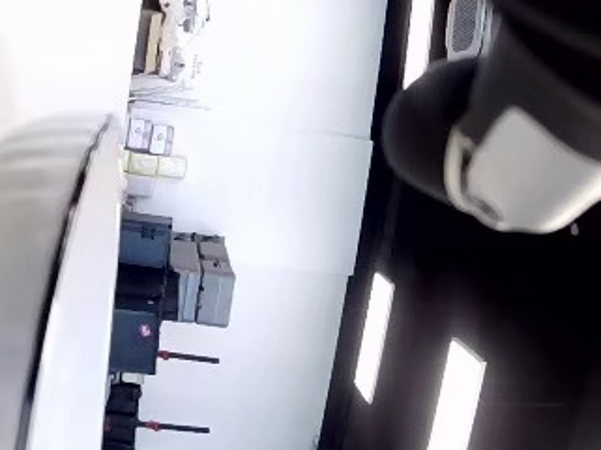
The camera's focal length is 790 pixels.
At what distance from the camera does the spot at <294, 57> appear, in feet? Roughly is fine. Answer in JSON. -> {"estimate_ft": 13}
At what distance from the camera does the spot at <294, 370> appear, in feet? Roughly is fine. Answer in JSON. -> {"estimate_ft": 14}
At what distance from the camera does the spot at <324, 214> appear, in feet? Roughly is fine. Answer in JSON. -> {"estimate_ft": 14}
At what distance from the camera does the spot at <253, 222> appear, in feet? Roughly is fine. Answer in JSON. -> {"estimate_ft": 14}
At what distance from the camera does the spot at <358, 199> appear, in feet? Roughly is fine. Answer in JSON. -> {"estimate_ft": 14}
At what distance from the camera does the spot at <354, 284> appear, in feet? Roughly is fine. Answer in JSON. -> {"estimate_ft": 14}
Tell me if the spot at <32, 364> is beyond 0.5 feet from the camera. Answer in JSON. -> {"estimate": false}
